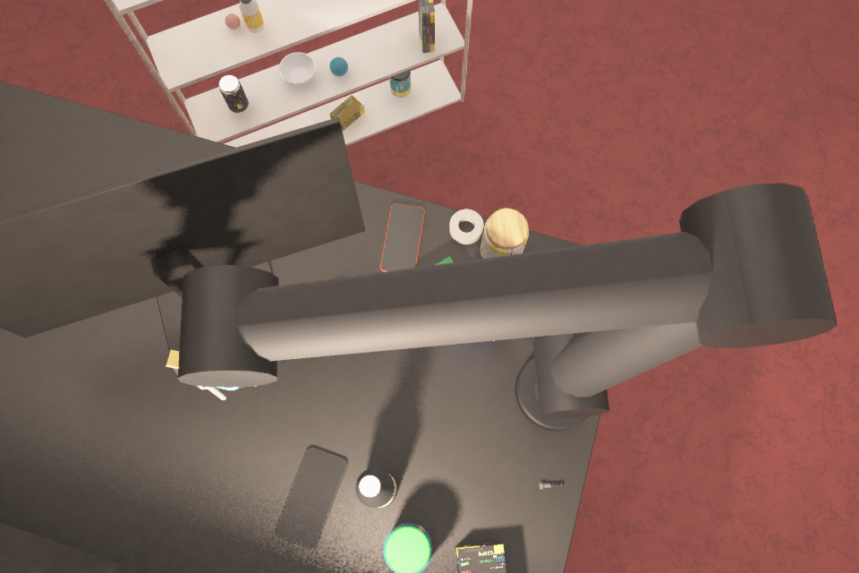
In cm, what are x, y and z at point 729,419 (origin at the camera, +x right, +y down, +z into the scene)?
(93.3, 41.3, 219.2)

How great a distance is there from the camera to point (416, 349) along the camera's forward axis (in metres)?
1.308

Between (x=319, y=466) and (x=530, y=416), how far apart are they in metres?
0.379

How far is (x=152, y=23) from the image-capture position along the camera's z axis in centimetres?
262.1

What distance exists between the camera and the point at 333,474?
123.4 cm

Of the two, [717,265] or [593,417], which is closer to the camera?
[717,265]

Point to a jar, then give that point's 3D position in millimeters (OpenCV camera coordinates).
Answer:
(504, 234), at (132, -92, 1245)

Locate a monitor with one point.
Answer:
(174, 229)

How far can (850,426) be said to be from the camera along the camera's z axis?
2185mm

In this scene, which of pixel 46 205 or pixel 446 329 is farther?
pixel 46 205

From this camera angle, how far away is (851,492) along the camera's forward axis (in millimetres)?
2127

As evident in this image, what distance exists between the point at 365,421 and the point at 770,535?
148.1 cm

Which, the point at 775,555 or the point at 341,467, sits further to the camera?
the point at 775,555

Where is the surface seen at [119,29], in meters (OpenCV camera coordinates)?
(-1.149, -0.954, 2.614)

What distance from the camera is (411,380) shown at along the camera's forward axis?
1.291 metres

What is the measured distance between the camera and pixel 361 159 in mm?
2456

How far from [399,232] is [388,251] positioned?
0.143ft

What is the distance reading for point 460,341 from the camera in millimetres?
708

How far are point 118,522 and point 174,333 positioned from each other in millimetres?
338
